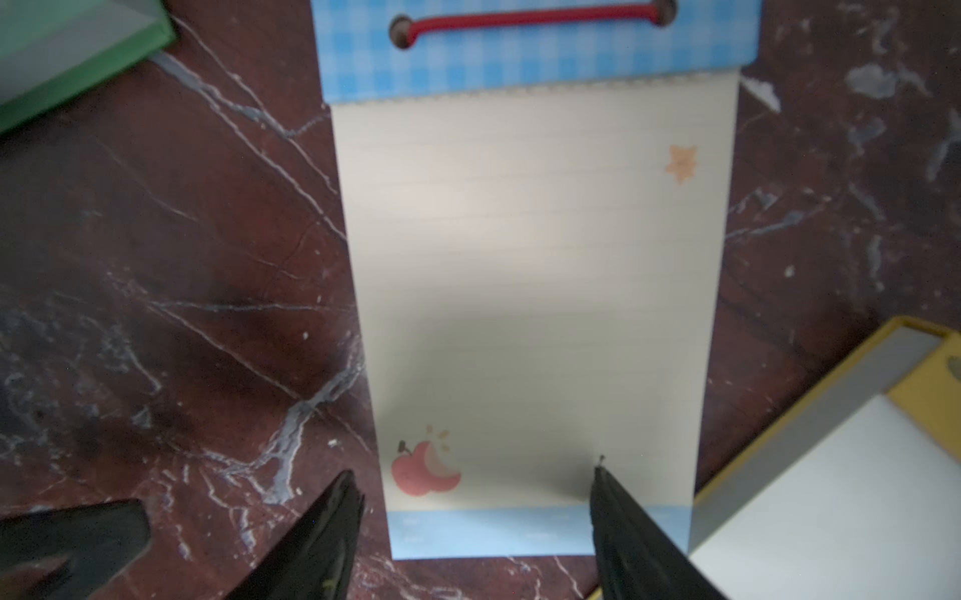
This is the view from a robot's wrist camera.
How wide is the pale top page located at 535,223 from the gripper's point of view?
About 0.093 m.

